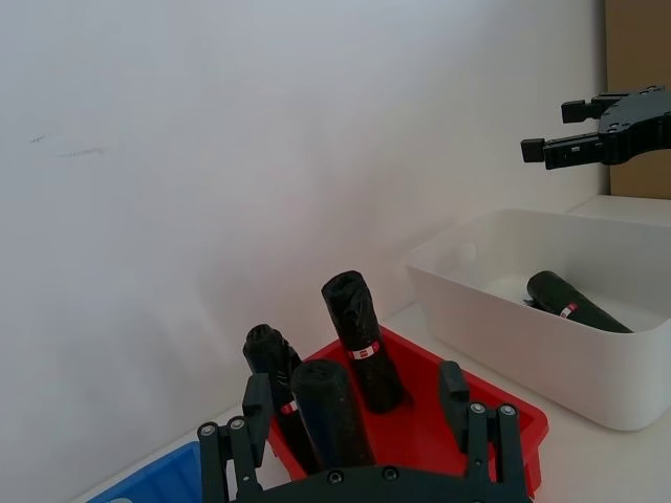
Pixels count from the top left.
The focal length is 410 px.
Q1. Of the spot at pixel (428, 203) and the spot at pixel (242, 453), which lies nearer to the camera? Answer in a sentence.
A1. That would be the spot at pixel (242, 453).

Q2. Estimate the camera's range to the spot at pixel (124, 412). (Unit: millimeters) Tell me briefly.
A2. Maybe 464 mm.

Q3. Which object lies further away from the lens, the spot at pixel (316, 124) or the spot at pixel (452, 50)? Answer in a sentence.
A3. The spot at pixel (452, 50) is farther.

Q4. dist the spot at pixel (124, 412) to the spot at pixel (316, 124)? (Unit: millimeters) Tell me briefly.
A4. Straight line: 408 mm.

